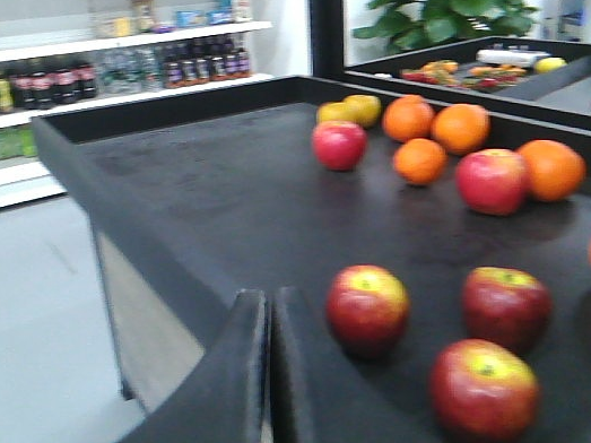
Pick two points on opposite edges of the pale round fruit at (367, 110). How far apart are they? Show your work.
True size ≈ 7.5 cm
Edges: (357, 94), (375, 122)
Size in pixels = √((375 - 357)² + (122 - 94)²) = 33 px
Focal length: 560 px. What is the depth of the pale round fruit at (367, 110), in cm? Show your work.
Depth = focal length × true size / size in pixels = 560 × 7.5 / 33 = 127.3 cm
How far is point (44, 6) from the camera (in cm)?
285.9
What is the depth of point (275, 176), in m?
0.999
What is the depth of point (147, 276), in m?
0.720
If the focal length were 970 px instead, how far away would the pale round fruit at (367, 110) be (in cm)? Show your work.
Depth = focal length × true size / size in pixels = 970 × 7.5 / 33 = 220.5 cm
